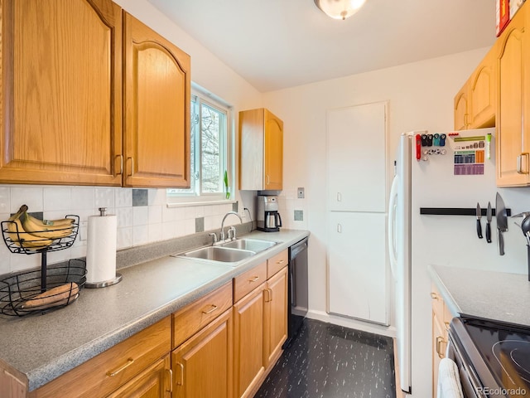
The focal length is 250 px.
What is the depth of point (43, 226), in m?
0.933
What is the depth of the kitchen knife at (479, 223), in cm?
136.6
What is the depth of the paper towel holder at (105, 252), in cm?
107.9
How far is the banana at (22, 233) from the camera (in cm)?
89.3
